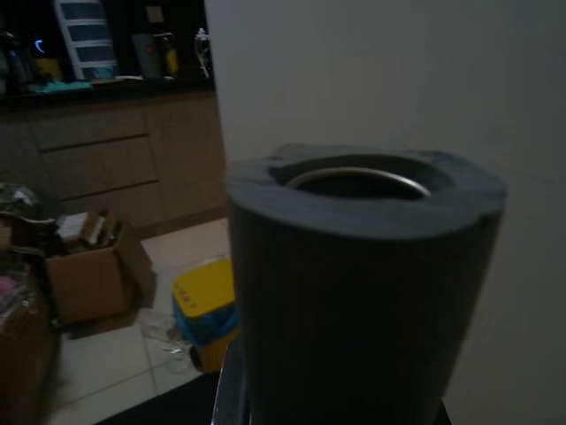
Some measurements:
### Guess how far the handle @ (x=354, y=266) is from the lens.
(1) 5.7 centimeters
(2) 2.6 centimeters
1

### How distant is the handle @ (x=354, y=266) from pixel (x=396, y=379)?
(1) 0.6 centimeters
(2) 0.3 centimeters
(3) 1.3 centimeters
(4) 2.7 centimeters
4

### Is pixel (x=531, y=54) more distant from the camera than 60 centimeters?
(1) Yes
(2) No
2

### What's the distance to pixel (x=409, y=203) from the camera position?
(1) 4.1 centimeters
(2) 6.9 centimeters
2

